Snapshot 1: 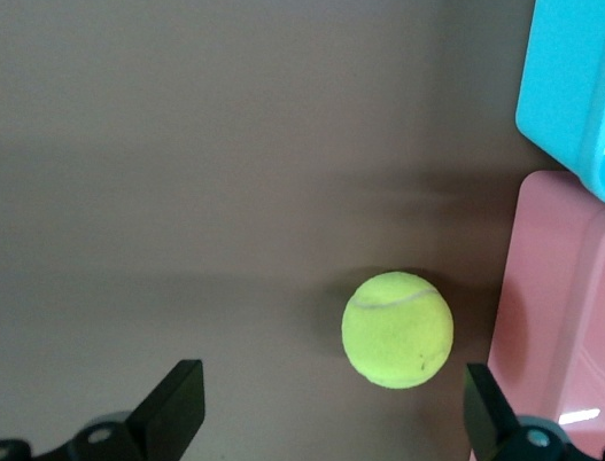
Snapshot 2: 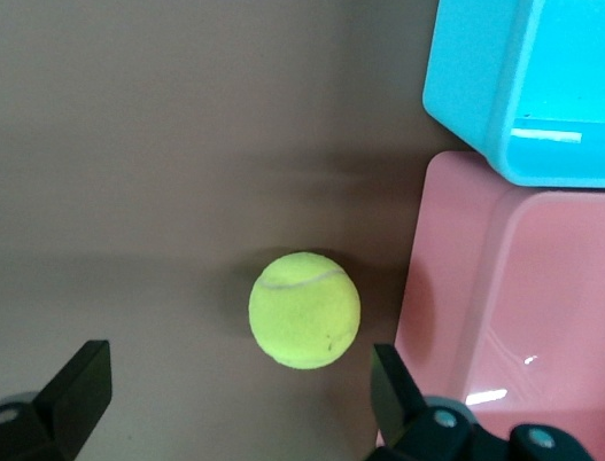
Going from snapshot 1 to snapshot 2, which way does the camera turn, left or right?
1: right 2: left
1: right

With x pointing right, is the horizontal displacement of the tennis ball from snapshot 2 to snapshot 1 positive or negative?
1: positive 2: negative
1: positive

